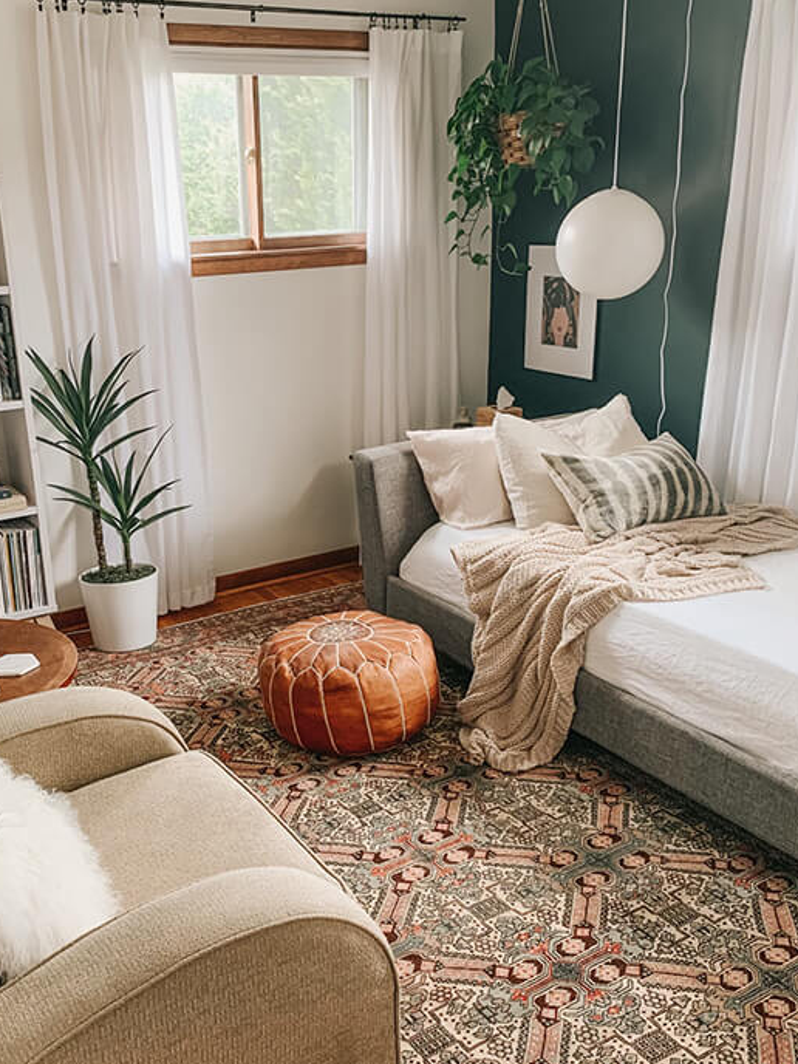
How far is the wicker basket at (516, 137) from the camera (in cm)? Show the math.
Endpoints: (509, 114), (518, 167)
True size ~ 19.6 cm
Apparent size = sqrt((518 - 509)**2 + (167 - 114)**2) = 54 px
Focal length ~ 1070 px
Depth = focal length * true size / apparent size = 1070 * 19.6 / 54 = 388.4 cm
